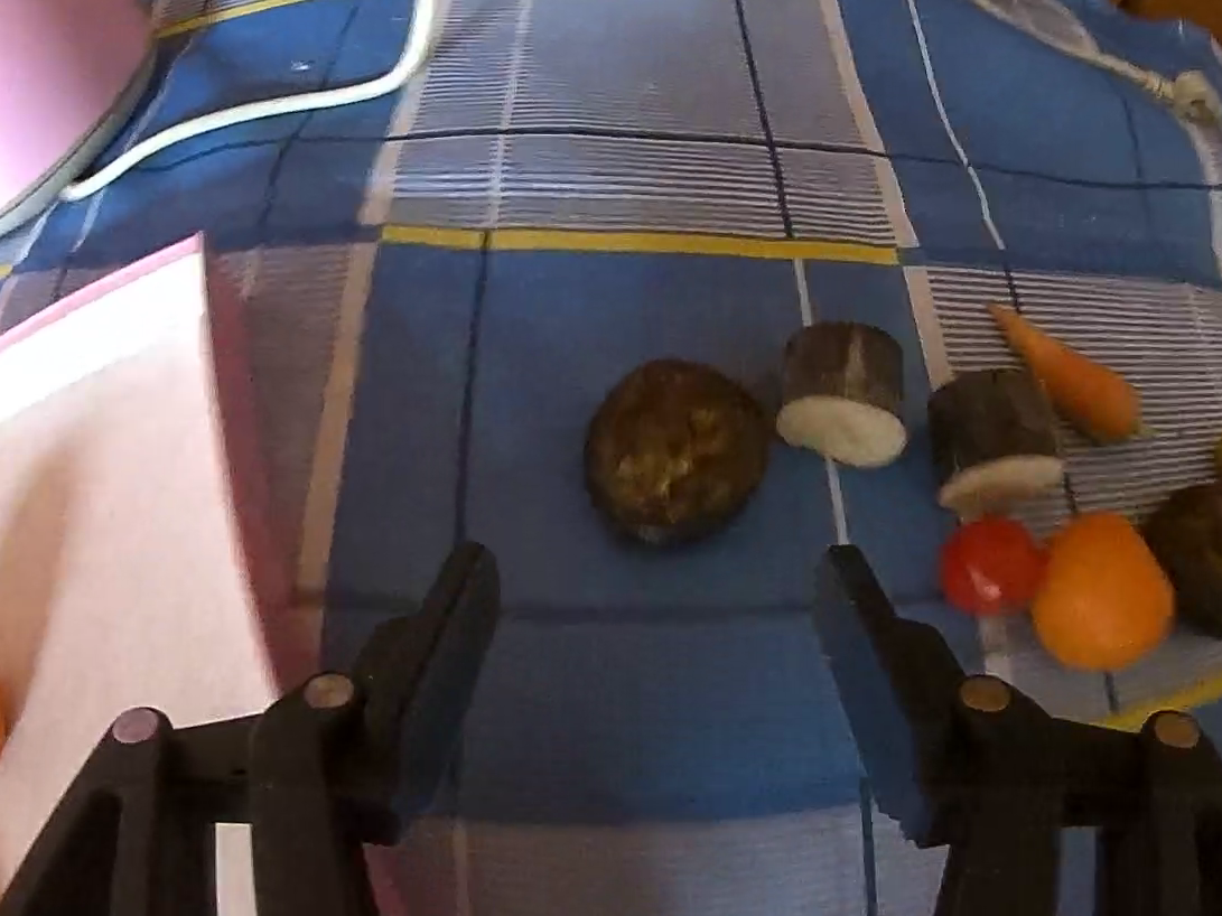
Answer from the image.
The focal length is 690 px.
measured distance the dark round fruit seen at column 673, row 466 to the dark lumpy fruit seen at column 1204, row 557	15.3 cm
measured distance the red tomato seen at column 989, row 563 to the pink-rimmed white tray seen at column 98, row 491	24.0 cm
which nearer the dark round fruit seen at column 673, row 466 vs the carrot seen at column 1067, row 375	the dark round fruit
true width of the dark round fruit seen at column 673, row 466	4.0 cm
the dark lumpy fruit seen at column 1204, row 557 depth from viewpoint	14.1 cm
